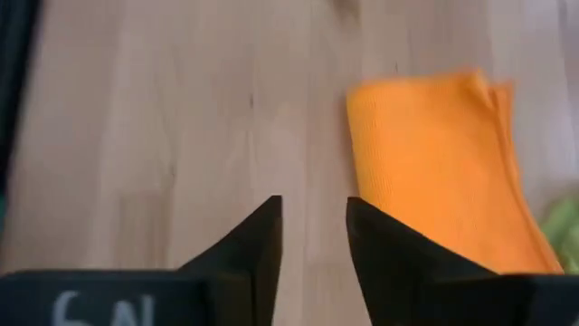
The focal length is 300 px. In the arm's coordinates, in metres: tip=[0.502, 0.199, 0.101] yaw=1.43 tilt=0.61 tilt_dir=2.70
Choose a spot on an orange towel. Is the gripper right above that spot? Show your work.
Orange towel: pixel (437, 170)
Spot straight below the gripper: (273, 220)
Offset right in the picture ≈ 0.132 m
Offset up in the picture ≈ 0.039 m
Picture right, in the arm's axes = (cos(yaw), sin(yaw)) = (cos(1.43), sin(1.43)) = (0.140, 0.990)
Picture up, in the arm's axes = (-sin(yaw), cos(yaw)) = (-0.990, 0.140)
Move = offset right · picture right + offset up · picture up = 0.132 · (0.140, 0.990) + 0.039 · (-0.990, 0.140) = (-0.020, 0.136) m
Goal = tip + move = (0.502, 0.199) + (-0.020, 0.136) = (0.482, 0.335) m
Distance to move = √((-0.020)² + 0.136²) = 0.137 m
Lined up (within 0.02 m)? 0.137 ≥ 0.02, so no
